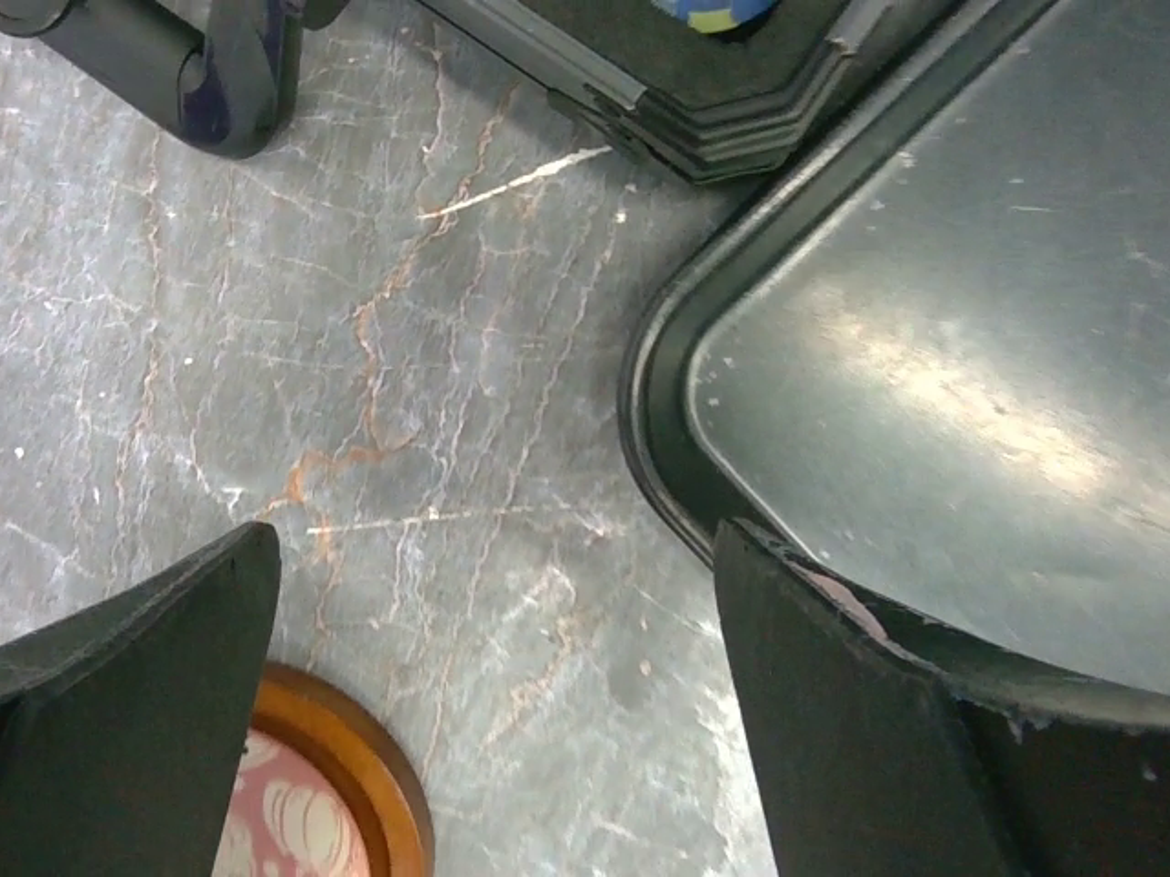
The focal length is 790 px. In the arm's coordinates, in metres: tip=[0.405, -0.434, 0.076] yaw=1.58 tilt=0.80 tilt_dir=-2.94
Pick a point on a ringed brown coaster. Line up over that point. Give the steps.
Ringed brown coaster: at (331, 813)
Where the gripper would land: (537, 490)
Gap right in the picture ≈ -0.052 m
Gap up in the picture ≈ -0.084 m
Picture right, in the arm's axes = (cos(yaw), sin(yaw)) = (cos(1.58), sin(1.58)) = (-0.009, 1.000)
Picture up, in the arm's axes = (-sin(yaw), cos(yaw)) = (-1.000, -0.009)
Move = gap right × picture right + gap up × picture up = -0.052 × (-0.009, 1.000) + (-0.084) × (-1.000, -0.009) = (0.084, -0.051) m
New position = tip + move = (0.405, -0.434) + (0.084, -0.051) = (0.489, -0.485) m
Distance to move = √(0.084² + (-0.051)²) = 0.098 m
Lined up already (within 0.02 m)? 0.098 ≥ 0.02, so no
